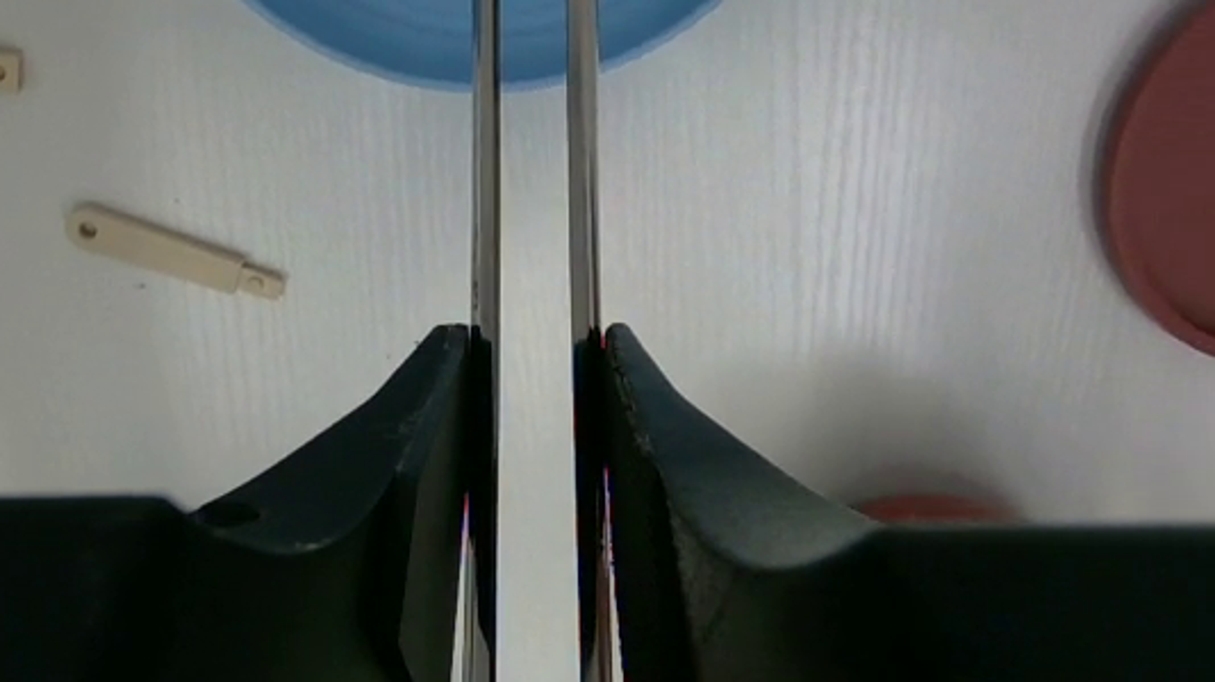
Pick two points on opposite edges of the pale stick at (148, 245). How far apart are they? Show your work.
Physical size ≈ 7.4 cm
Edge pixels: (68, 218), (283, 290)
Size in the image = √((283 - 68)² + (290 - 218)²) = 227 px
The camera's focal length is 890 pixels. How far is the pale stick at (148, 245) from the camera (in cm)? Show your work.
Distance from the camera = focal length × physical size / size in the image = 890 × 7.4 / 227 = 29.0 cm
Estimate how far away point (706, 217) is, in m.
0.297
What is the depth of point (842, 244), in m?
0.301
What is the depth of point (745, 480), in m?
0.084
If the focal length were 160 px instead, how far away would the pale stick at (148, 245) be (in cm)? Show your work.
Distance from the camera = focal length × physical size / size in the image = 160 × 7.4 / 227 = 5.2 cm
